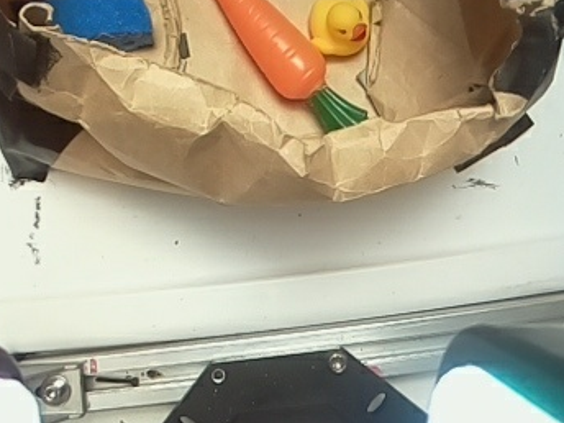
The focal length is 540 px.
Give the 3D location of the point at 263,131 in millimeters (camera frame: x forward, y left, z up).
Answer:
(164, 5, 24)

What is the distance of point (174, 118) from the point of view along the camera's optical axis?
0.534 ft

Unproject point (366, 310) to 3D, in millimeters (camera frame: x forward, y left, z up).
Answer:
(286, -43, -51)

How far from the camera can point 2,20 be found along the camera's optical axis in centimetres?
16.4

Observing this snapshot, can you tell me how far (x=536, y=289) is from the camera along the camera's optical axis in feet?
0.967

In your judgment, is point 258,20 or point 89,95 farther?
point 258,20

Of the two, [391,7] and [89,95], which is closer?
[89,95]

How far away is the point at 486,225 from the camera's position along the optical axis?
294mm

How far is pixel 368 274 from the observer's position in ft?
0.942

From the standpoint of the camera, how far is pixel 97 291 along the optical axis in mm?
274

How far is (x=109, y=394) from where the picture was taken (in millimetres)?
275

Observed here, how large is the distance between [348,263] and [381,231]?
24 mm

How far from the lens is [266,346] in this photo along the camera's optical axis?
0.283 metres

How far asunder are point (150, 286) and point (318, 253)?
8.9 centimetres

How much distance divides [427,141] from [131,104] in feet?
0.310

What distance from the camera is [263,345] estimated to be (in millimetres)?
283

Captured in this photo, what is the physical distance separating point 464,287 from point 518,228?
0.140ft

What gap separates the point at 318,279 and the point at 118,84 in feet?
0.526

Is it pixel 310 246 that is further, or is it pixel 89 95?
pixel 310 246

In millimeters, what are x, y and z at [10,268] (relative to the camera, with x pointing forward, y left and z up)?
(270, 142, -30)

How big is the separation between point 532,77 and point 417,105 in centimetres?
11.4
